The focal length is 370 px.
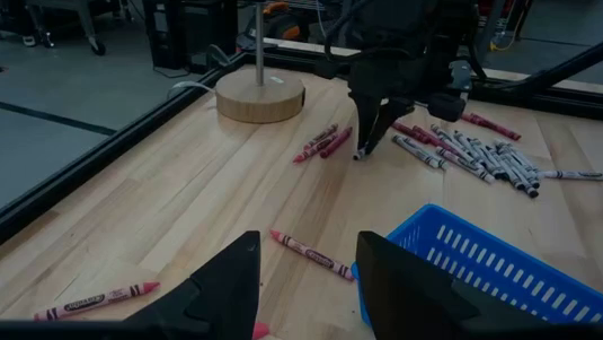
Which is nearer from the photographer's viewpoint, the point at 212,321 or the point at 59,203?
the point at 212,321

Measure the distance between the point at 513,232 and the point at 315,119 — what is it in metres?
0.302

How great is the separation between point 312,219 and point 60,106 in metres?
2.673

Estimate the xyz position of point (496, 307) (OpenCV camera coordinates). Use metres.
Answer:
(0.034, 0.024, 0.064)

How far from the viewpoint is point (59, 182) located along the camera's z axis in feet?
1.228

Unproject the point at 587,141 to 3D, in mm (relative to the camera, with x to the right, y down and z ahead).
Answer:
(417, -41, 554)

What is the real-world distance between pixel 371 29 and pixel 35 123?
2.551m

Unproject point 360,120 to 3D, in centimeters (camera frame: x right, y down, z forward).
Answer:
(7.2, -6.1, 46.4)

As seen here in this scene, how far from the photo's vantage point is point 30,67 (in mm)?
2955

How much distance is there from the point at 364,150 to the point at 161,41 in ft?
9.528

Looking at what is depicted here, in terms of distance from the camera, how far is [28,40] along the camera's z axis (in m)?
3.349

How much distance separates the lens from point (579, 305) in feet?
0.836

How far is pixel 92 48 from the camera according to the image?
10.816 ft

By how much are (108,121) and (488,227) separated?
2.386m

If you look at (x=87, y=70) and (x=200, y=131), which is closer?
(x=200, y=131)

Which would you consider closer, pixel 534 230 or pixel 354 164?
pixel 534 230

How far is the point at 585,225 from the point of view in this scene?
1.299ft

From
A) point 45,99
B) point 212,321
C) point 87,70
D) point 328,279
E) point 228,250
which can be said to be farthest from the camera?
point 87,70

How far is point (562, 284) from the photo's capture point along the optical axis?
260mm

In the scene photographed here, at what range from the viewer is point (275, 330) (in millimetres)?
272

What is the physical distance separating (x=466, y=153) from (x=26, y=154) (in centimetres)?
224.7

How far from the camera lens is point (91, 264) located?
0.309 m

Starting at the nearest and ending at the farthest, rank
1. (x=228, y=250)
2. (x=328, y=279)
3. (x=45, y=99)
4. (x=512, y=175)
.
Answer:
(x=228, y=250)
(x=328, y=279)
(x=512, y=175)
(x=45, y=99)
